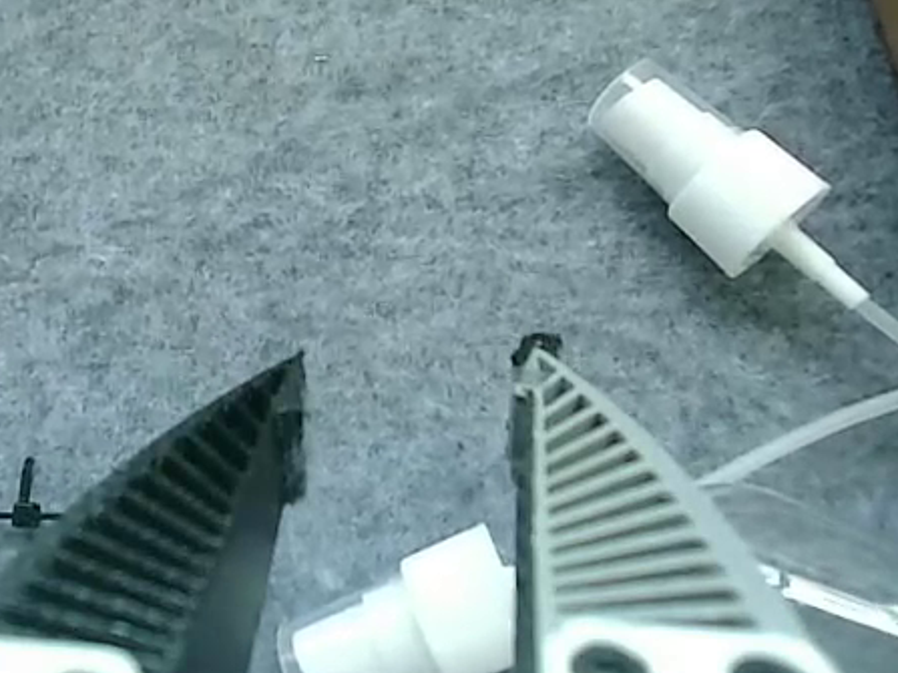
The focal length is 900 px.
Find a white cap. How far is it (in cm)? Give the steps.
Location: (736, 191)
Edge pixels: (622, 74), (853, 306)
Size in pixels = √((853 − 622)² + (306 − 74)²) = 327 px
Physical size ≈ 5.8 cm
Distance from the camera = focal length × physical size / size in pixels = 900 × 5.8 / 327 = 16.0 cm
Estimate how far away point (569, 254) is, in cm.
18.2
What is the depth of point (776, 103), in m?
0.18
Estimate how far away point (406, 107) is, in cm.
19.8
